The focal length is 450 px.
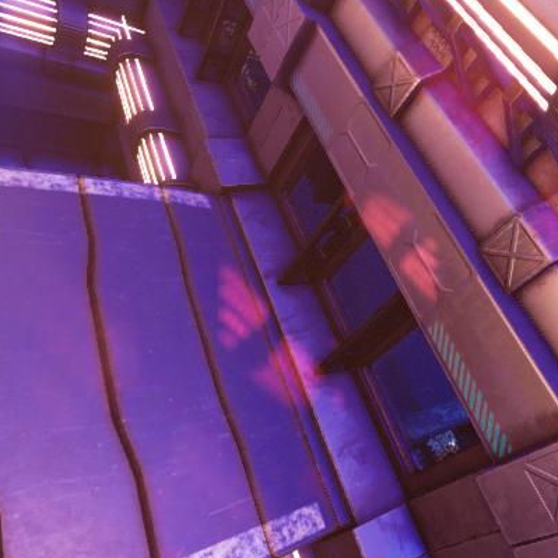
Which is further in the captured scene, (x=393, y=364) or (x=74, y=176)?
(x=74, y=176)

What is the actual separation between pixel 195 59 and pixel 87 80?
343 centimetres

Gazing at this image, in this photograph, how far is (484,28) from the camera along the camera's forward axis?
2.40m

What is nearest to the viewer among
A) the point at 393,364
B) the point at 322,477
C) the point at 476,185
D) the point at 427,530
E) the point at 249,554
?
the point at 476,185

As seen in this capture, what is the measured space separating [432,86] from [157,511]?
3.95m

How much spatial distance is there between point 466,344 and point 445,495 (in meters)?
1.54

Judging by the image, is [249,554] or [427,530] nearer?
[249,554]

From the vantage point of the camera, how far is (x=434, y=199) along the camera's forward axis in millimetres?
3234

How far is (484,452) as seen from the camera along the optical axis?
342 centimetres

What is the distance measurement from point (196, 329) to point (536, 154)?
334 cm

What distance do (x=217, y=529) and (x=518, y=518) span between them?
2.21m

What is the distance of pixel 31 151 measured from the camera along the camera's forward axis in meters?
11.1

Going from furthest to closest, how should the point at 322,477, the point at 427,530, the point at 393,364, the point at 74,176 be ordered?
the point at 74,176 → the point at 393,364 → the point at 322,477 → the point at 427,530

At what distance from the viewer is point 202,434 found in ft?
12.9

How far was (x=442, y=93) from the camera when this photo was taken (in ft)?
11.5

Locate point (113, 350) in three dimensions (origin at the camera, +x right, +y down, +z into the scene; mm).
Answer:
(-1366, 615, 4064)

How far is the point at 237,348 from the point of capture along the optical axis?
4.63 meters

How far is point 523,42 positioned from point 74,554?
4.04m

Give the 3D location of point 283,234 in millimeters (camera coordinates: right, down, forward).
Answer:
(93, -561, 5736)

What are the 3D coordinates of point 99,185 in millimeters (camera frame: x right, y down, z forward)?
(-1850, -990, 5118)

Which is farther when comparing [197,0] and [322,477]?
[197,0]

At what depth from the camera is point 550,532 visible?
7.71 feet

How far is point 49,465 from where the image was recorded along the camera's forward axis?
11.1 feet
